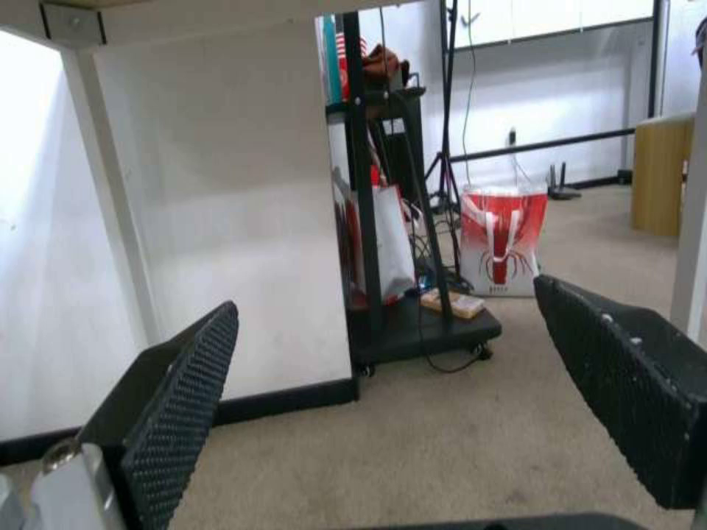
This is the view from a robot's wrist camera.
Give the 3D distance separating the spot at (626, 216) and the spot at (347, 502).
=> ~88.4 inches
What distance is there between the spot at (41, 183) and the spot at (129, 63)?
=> ~11.4 inches
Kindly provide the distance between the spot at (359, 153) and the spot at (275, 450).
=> ~23.1 inches
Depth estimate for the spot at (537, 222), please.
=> ~49.4 inches
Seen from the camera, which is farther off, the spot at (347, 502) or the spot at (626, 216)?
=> the spot at (626, 216)
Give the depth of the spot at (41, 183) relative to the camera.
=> ~31.0 inches
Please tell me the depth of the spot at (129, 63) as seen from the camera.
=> ~29.7 inches
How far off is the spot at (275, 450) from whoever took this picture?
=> ~32.6 inches
